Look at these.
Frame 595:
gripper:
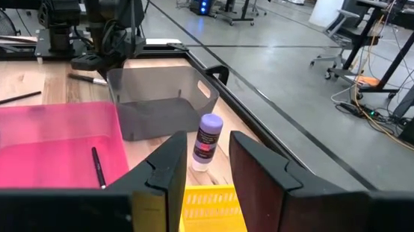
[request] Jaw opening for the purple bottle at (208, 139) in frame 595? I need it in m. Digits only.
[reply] 0.033
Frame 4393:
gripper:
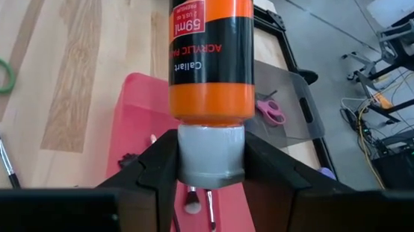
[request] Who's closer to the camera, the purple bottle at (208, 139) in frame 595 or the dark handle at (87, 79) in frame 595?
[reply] purple bottle
